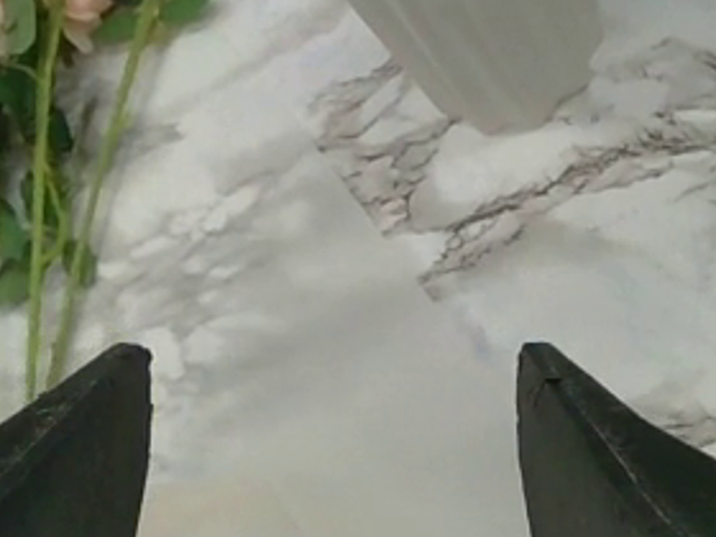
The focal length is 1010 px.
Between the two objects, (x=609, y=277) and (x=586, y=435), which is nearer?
(x=586, y=435)

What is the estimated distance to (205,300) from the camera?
1.587 feet

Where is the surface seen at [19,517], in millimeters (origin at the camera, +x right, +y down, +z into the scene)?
(-31, 23, 94)

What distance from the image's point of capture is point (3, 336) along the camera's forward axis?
534 millimetres

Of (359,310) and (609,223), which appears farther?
(359,310)

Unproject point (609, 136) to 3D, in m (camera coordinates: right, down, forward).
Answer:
(0.105, -0.055, 0.418)

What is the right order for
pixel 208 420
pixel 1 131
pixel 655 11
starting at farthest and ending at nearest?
pixel 1 131
pixel 208 420
pixel 655 11

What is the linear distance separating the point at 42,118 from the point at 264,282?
15.8 cm

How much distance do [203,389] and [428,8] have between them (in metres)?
0.213

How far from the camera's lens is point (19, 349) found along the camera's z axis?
0.526 m

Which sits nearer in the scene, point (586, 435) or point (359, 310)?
point (586, 435)

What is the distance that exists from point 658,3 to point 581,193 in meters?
0.090

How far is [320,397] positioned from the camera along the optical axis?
17.37 inches

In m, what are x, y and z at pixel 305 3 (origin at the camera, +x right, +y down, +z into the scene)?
(-0.027, -0.136, 0.511)

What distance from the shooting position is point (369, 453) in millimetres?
424

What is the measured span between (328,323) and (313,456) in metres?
0.059

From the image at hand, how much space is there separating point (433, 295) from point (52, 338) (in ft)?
0.689

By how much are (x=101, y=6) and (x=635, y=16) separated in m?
0.291

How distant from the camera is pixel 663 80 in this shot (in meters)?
0.415

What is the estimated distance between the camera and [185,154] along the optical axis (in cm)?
51.6

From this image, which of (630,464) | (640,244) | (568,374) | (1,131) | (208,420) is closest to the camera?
(630,464)

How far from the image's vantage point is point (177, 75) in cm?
53.4

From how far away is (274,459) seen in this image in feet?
1.450
